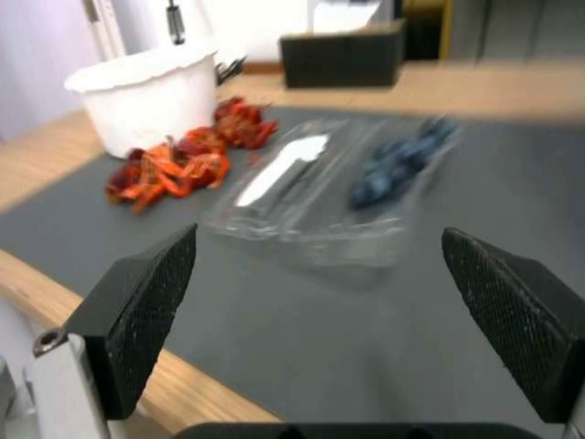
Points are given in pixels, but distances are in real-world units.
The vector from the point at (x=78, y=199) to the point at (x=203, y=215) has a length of 0.199 m.
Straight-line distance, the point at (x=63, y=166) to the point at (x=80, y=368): 0.548 m.
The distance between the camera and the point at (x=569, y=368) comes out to 0.069 m.
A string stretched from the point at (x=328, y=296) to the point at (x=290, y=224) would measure 0.083 m.
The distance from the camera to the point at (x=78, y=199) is 0.391 m.
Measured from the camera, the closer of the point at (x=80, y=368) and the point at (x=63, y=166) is the point at (x=80, y=368).
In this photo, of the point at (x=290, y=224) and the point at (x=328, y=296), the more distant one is the point at (x=290, y=224).
